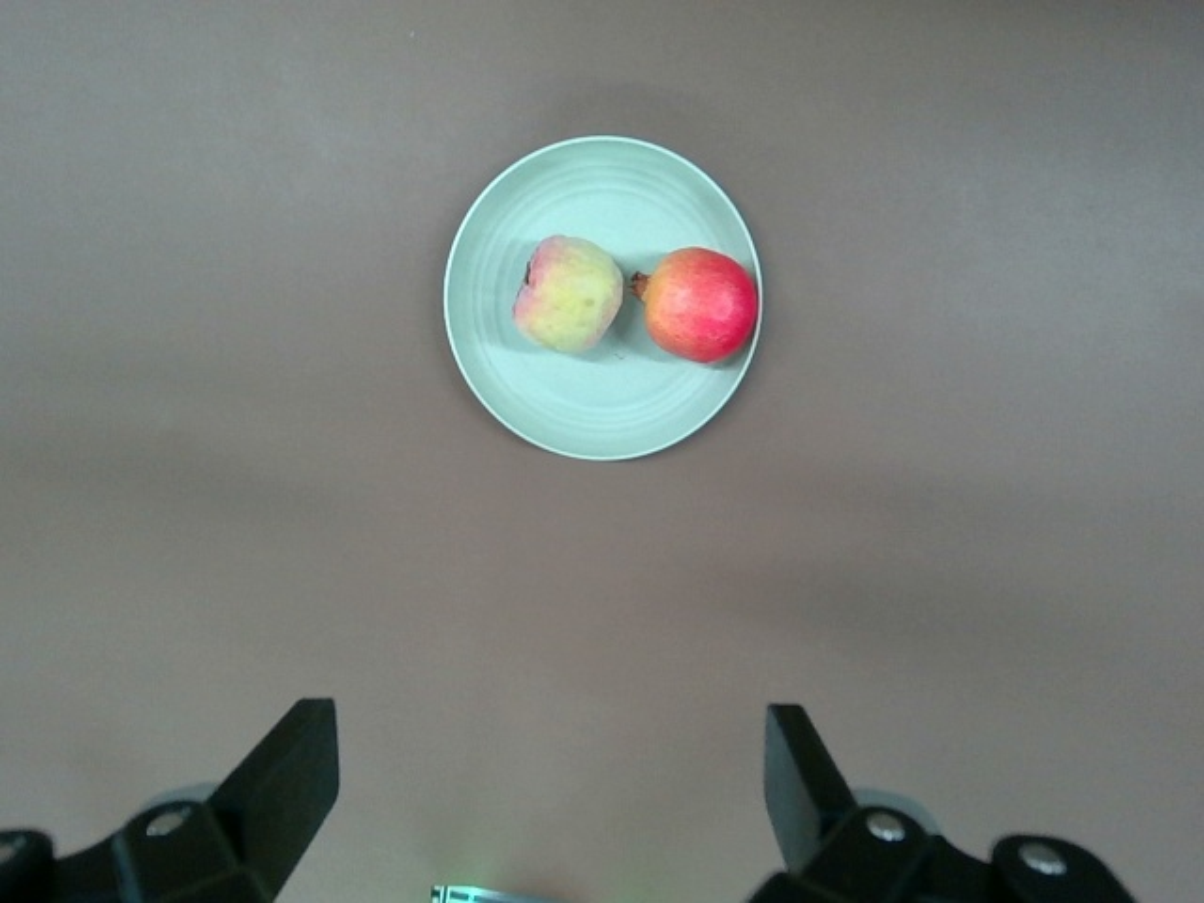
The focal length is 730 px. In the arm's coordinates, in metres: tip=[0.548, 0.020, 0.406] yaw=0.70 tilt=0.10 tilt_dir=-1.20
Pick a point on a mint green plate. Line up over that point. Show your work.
Mint green plate: pixel (625, 399)
Spot straight below the gripper: (604, 421)
Error right in the picture ≈ 0.016 m
Error up in the picture ≈ 0.016 m
Picture right, in the arm's axes = (cos(yaw), sin(yaw)) = (cos(0.70), sin(0.70)) = (0.765, 0.644)
Picture up, in the arm's axes = (-sin(yaw), cos(yaw)) = (-0.644, 0.765)
Move = error right × picture right + error up × picture up = 0.016 × (0.765, 0.644) + 0.016 × (-0.644, 0.765) = (0.002, 0.023) m
Goal = tip + move = (0.548, 0.020) + (0.002, 0.023) = (0.550, 0.043) m
Length of the move = √(0.002² + 0.023²) = 0.023 m
Lined up already (within 0.02 m)? 0.023 ≥ 0.02, so no
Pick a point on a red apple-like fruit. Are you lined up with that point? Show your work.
Red apple-like fruit: pixel (700, 296)
Spot straight below the gripper: (604, 421)
Error right in the picture ≈ 0.066 m
Error up in the picture ≈ 0.091 m
Picture right, in the arm's axes = (cos(yaw), sin(yaw)) = (cos(0.70), sin(0.70)) = (0.765, 0.644)
Picture up, in the arm's axes = (-sin(yaw), cos(yaw)) = (-0.644, 0.765)
Move = error right × picture right + error up × picture up = 0.066 × (0.765, 0.644) + 0.091 × (-0.644, 0.765) = (-0.008, 0.112) m
Goal = tip + move = (0.548, 0.020) + (-0.008, 0.112) = (0.540, 0.132) m
Length of the move = √((-0.008)² + 0.112²) = 0.112 m
Lined up (within 0.02 m)? 0.112 ≥ 0.02, so no
